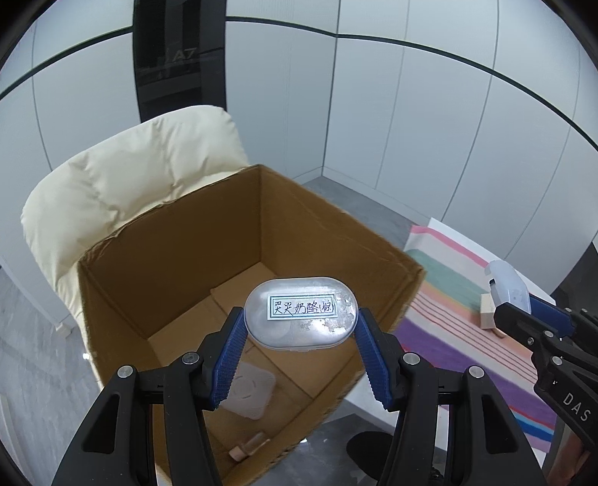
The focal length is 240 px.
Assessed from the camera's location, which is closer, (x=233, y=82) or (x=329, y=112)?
(x=233, y=82)

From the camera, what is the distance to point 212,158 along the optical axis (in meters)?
0.452

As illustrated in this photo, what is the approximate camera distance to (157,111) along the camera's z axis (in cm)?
64.5

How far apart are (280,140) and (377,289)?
3.730 feet

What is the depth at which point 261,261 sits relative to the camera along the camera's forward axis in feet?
1.579

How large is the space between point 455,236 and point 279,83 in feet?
3.385

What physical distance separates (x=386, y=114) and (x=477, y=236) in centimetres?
86.6

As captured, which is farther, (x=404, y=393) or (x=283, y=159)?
(x=283, y=159)

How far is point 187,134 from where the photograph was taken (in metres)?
0.418

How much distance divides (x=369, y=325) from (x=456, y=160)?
1.269 metres

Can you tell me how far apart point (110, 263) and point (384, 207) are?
1481mm

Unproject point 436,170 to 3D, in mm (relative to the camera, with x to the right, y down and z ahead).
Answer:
(752, -408, 1085)

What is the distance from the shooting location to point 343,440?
533mm

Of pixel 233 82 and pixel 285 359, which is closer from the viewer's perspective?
pixel 285 359

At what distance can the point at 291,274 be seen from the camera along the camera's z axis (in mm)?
427

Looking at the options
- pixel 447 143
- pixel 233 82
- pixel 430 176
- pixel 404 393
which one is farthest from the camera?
pixel 430 176

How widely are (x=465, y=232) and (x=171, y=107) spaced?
157.3 cm

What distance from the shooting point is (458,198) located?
3.479ft

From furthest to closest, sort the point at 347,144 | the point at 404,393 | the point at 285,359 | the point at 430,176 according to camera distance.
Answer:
the point at 347,144
the point at 430,176
the point at 285,359
the point at 404,393

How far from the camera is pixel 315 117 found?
4.266 ft

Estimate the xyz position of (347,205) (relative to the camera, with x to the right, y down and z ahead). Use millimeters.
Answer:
(303, -231, 1422)

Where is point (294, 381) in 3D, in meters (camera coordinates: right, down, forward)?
(-0.007, 0.211, 0.313)

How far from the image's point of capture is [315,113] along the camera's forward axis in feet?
4.213
